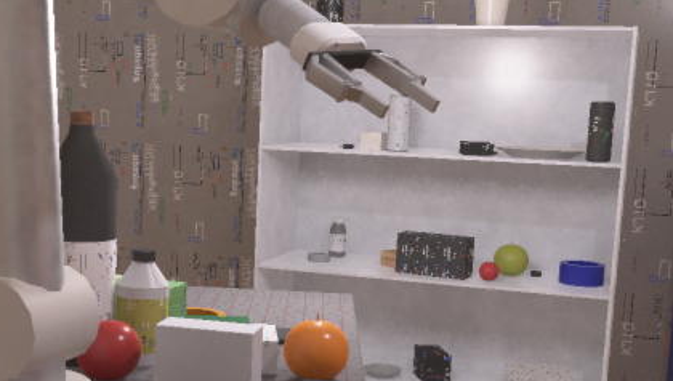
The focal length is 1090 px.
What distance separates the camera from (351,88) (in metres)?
0.900

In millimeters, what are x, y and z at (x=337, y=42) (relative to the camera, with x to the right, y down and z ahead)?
(0, -127, 948)

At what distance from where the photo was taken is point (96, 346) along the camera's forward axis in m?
1.209

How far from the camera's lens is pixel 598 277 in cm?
260.2

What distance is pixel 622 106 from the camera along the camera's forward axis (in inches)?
108.18

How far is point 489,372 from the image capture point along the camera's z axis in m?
2.876

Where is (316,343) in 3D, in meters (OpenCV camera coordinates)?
(-0.023, 0.178, 1.263)

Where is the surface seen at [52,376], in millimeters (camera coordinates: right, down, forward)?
(-287, 188, 1067)

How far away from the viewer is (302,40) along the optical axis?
0.947 meters

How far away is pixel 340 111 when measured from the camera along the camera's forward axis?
2934 millimetres

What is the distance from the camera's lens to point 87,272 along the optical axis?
4.228 feet

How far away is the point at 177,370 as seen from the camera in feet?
3.943
